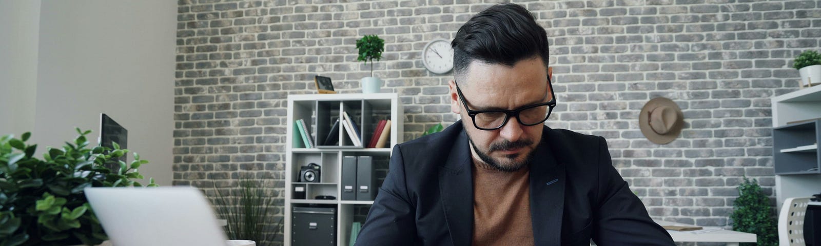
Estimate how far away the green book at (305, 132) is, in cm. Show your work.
Opposite edges: (298, 119), (310, 148)
Actual size ≈ 24.0 cm
Apparent size = √((310 - 298)² + (148 - 119)²) = 31 px
Focal length ≈ 560 px
Depth = focal length · actual size / apparent size = 560 · 24.0 / 31 = 433.5 cm
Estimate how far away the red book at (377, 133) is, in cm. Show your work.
Opposite edges: (384, 119), (370, 148)
Actual size ≈ 24.4 cm
Apparent size = √((384 - 370)² + (148 - 119)²) = 32 px
Depth = focal length · actual size / apparent size = 560 · 24.4 / 32 = 427.0 cm
